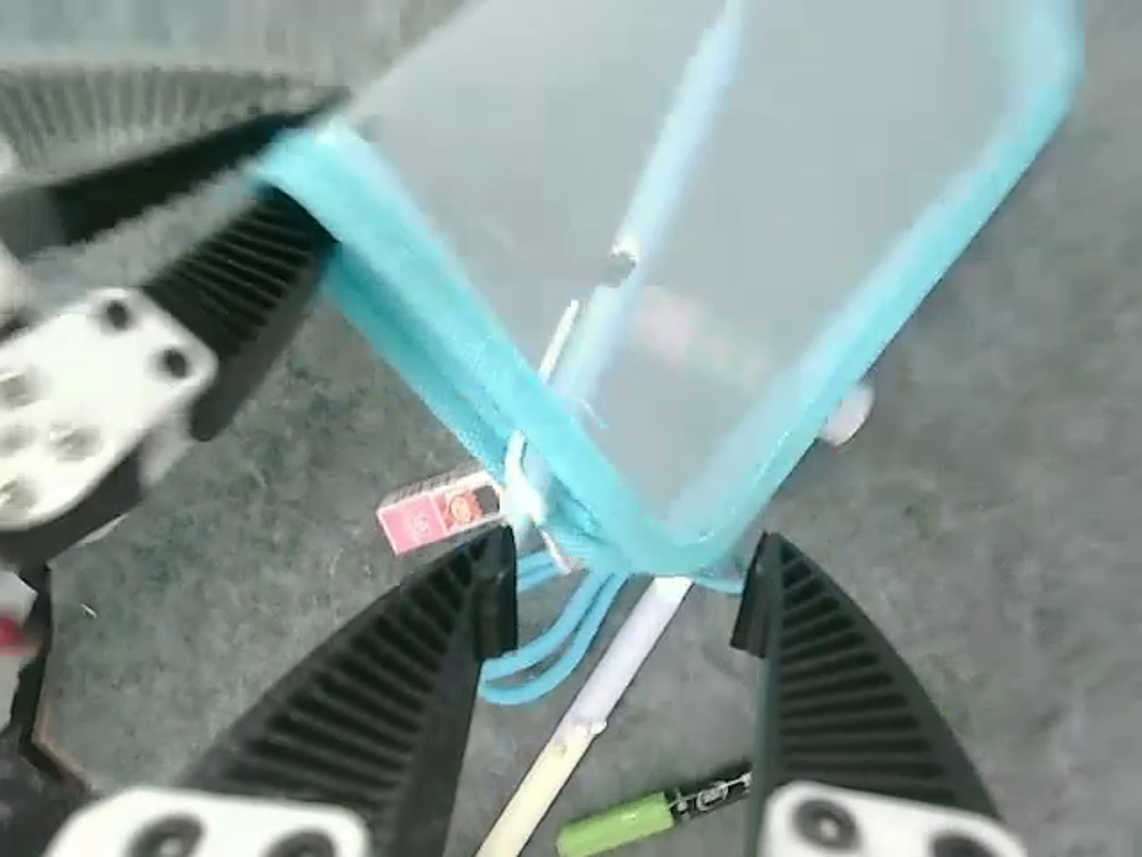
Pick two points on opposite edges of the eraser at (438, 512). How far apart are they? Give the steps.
Physical size ≈ 2.0 cm
Edges: (427, 479), (448, 538)
Size in pixels = √((448 - 427)² + (538 - 479)²) = 63 px
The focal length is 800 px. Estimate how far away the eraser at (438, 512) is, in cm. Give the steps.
Distance = focal length × physical size / size in pixels = 800 × 2.0 / 63 = 25.4 cm
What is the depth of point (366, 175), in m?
0.147
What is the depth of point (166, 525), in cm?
26.0
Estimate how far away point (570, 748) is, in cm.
27.5
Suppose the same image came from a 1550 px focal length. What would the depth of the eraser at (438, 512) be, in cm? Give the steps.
Distance = focal length × physical size / size in pixels = 1550 × 2.0 / 63 = 49.2 cm
